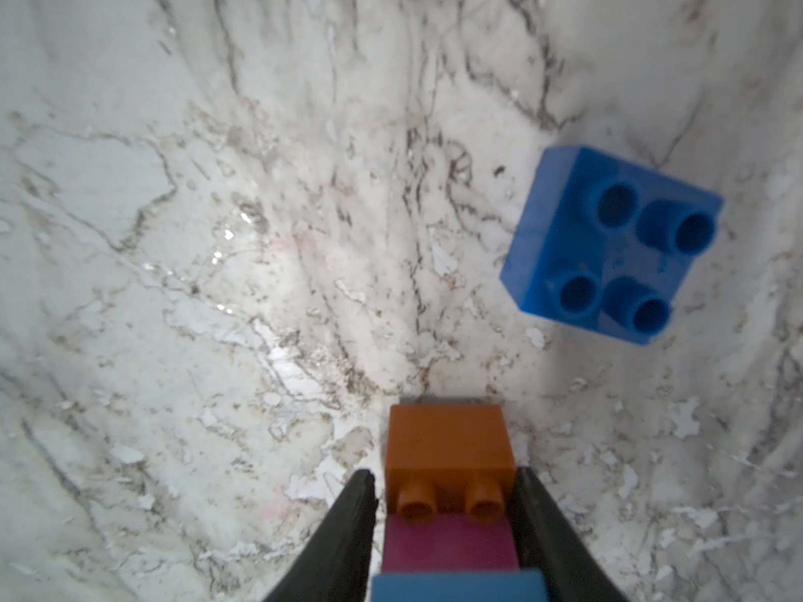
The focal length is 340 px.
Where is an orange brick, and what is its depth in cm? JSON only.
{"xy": [449, 460], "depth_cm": 8.2}
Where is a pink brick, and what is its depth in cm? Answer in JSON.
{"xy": [453, 544], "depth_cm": 7.8}
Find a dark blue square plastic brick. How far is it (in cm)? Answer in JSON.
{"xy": [617, 227], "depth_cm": 6.1}
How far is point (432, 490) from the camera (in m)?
0.080
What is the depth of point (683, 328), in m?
0.095
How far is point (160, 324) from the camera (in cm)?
8.8
